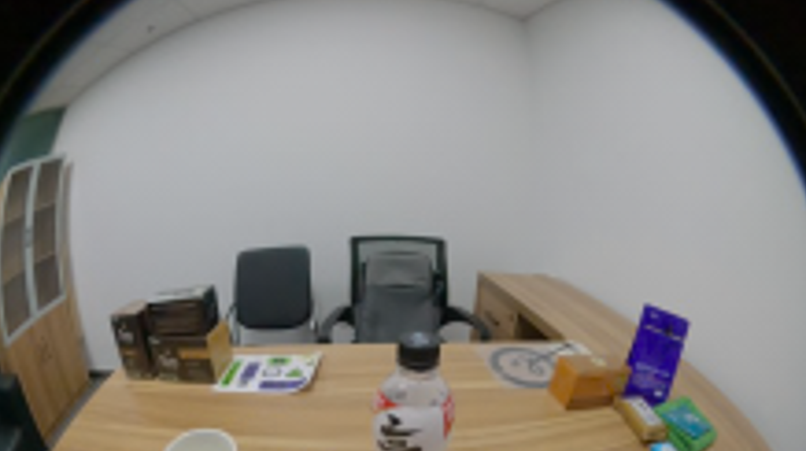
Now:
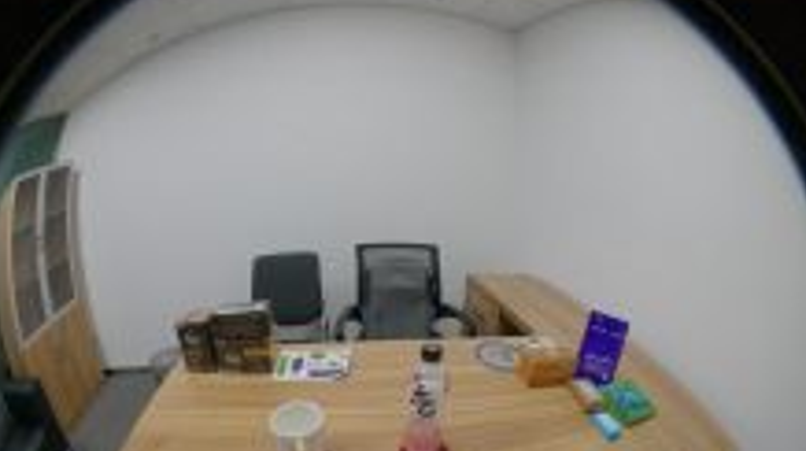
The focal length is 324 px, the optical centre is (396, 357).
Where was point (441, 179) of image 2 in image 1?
[449, 168]
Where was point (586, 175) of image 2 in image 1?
[610, 161]
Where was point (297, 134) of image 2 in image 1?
[290, 120]
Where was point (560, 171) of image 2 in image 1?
[580, 159]
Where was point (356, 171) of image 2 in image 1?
[354, 159]
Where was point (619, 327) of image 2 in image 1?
[678, 326]
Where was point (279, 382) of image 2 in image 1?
[220, 395]
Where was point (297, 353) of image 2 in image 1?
[254, 357]
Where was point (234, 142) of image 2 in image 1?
[224, 129]
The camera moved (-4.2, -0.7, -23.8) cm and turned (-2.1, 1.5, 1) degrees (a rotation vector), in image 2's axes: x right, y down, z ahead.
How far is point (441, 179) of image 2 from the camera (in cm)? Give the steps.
Same point in image 1: (449, 168)
Lens distortion: too large to triangulate
Estimated depth: about 172.2 cm
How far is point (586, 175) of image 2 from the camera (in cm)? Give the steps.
Same point in image 1: (610, 161)
Lens distortion: too large to triangulate
Estimated depth: about 116.3 cm
